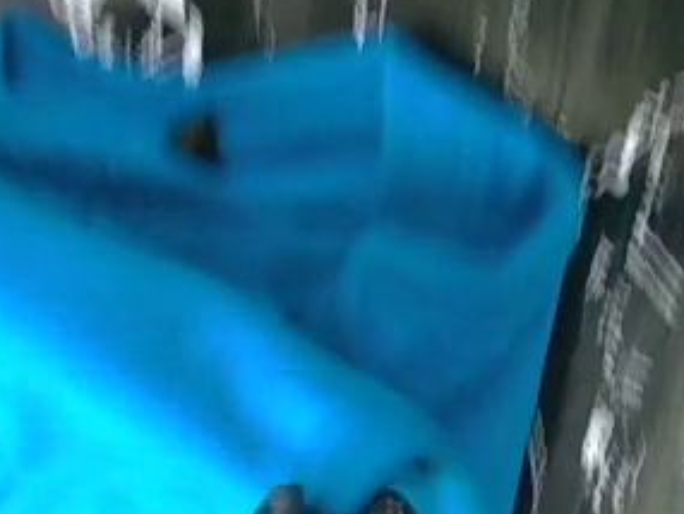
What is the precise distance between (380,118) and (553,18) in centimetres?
4.4

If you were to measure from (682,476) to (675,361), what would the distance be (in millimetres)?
28

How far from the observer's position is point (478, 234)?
0.210 metres

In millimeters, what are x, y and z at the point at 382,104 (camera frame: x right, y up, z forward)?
(9, 34, 223)

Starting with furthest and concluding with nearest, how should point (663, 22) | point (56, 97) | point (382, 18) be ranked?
point (56, 97) → point (382, 18) → point (663, 22)

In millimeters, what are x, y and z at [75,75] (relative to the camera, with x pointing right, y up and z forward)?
(-74, 50, 270)

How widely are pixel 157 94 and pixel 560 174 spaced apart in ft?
0.376

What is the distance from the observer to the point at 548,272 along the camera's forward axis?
0.201 metres

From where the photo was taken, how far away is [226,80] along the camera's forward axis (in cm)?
24.8

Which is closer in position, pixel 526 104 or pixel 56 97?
pixel 526 104

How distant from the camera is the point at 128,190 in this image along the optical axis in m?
0.249

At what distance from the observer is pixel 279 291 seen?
22.7 centimetres

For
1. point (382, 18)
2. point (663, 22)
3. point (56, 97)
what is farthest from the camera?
point (56, 97)

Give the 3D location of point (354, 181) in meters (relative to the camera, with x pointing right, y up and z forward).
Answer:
(0.003, 0.017, 0.228)

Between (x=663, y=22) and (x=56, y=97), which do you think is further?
(x=56, y=97)

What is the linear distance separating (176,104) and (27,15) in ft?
0.218

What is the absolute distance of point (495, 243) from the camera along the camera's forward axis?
0.680ft

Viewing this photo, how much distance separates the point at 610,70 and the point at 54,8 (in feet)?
0.547

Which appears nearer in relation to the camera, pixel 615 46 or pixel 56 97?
pixel 615 46

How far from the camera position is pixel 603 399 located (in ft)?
0.710

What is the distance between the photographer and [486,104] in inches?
8.48

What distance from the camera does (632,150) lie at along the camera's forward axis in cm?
20.0

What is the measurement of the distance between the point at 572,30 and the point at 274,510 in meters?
0.125
